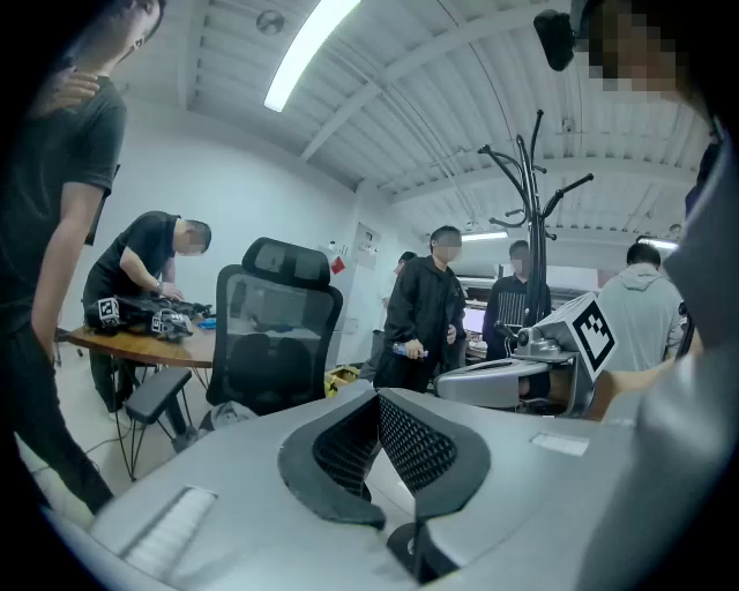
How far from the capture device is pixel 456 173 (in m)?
1.739

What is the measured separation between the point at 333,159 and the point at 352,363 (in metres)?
2.771

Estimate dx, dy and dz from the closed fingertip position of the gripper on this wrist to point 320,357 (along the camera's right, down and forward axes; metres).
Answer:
(-0.217, 0.186, 0.556)

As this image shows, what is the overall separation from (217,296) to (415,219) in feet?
10.694

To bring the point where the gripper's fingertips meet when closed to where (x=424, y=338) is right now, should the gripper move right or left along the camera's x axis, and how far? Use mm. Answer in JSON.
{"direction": "right", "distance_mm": 297}

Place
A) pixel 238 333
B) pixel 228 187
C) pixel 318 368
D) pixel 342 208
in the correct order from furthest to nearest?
pixel 342 208, pixel 228 187, pixel 318 368, pixel 238 333

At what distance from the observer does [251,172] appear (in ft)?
4.520

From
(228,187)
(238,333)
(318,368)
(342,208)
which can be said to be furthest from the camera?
(342,208)

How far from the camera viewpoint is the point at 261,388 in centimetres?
52.4

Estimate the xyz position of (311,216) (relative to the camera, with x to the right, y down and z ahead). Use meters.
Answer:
(-0.738, -0.993, 1.921)

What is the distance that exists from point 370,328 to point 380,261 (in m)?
1.003

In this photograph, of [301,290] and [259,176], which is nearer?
[301,290]

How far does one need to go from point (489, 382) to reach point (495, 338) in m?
1.259

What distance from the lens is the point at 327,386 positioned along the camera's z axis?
1.518 metres

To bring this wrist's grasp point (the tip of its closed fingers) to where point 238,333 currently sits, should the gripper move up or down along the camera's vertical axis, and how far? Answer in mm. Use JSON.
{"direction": "down", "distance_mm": 69}

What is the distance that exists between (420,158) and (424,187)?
459mm

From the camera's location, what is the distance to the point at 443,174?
1825mm

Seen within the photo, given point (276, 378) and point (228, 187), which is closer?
point (276, 378)

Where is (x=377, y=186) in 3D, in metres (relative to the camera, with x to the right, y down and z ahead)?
(0.073, -1.693, 2.353)

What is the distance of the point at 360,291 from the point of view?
7.629ft

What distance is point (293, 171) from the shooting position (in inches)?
66.27

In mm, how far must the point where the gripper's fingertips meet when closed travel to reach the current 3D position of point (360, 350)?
2402

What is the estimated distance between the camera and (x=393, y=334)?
0.970m

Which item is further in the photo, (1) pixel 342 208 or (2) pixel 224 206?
(1) pixel 342 208

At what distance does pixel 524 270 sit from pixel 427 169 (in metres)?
1.658

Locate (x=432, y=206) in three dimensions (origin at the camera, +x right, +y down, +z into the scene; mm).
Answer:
(969, -1488, 2517)

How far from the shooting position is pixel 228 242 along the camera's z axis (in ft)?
4.562
